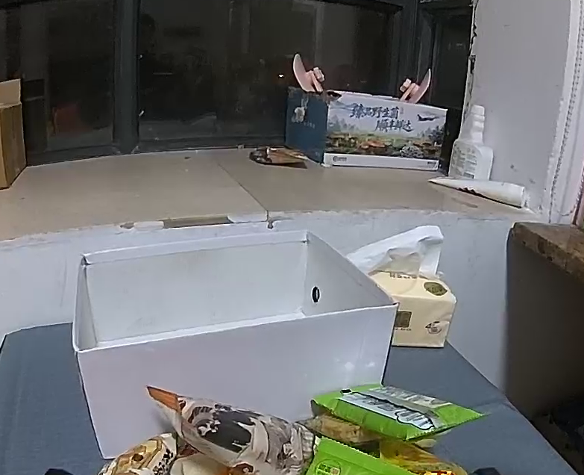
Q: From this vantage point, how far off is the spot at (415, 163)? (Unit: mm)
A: 1040 mm
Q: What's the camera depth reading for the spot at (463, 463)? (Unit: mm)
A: 377 mm
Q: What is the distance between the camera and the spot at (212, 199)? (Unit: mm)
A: 672 mm
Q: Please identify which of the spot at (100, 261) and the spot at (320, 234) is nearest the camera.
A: the spot at (100, 261)
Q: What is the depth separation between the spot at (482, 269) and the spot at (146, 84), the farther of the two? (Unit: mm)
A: 226 mm
